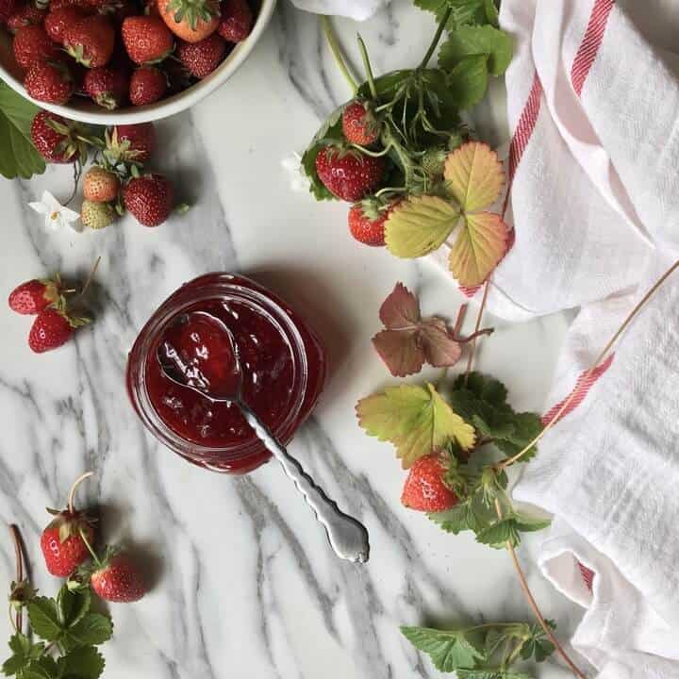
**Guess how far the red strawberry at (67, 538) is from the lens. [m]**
about 0.658m

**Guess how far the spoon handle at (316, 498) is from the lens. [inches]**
about 24.0in

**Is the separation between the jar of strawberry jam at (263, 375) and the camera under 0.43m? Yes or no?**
no

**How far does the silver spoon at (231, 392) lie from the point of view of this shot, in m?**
about 0.624m

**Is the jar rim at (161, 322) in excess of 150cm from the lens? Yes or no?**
no

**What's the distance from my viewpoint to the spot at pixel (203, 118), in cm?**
about 65.0cm

